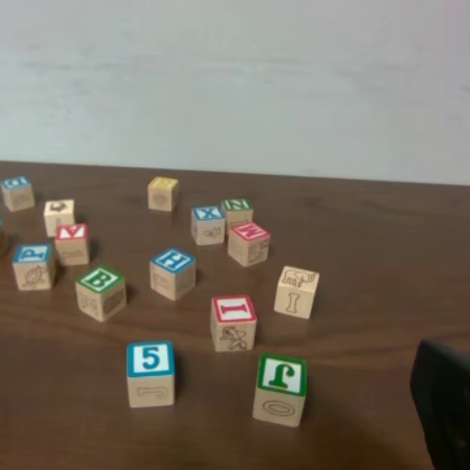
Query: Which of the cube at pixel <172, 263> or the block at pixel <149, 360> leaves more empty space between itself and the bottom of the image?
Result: the cube
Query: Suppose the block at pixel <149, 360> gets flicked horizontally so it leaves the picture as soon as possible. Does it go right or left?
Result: left
